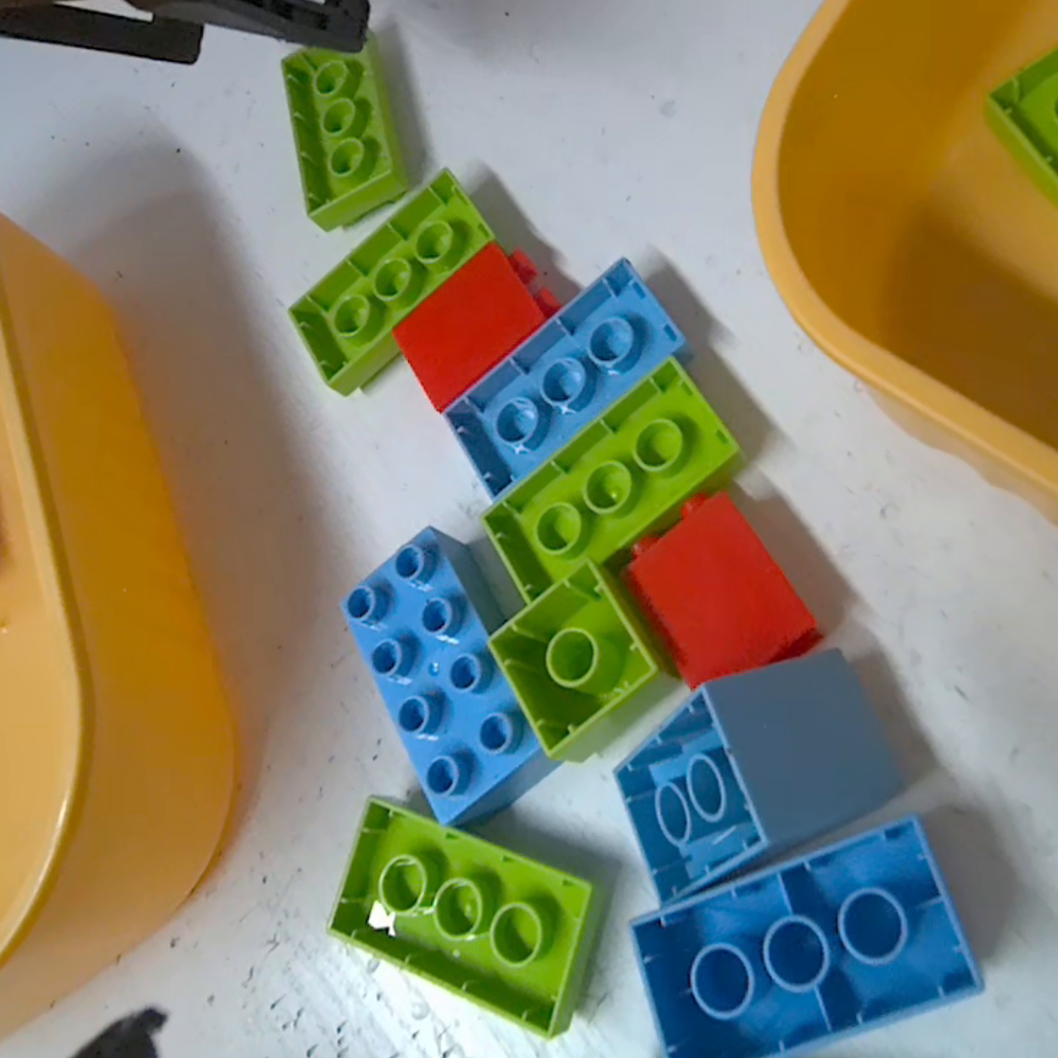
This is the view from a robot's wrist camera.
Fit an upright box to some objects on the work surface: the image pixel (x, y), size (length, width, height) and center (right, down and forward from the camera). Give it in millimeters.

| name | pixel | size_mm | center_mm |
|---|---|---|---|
| blue toy brick | [757, 764] | [60, 33, 39] | [45, 48, 203] |

